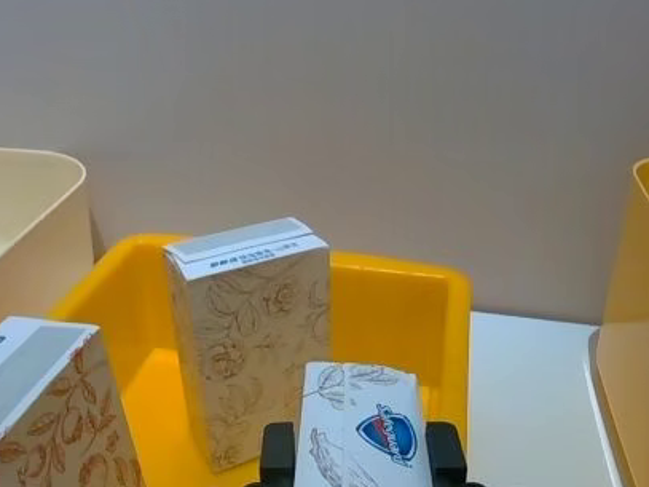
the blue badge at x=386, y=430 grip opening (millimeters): 15
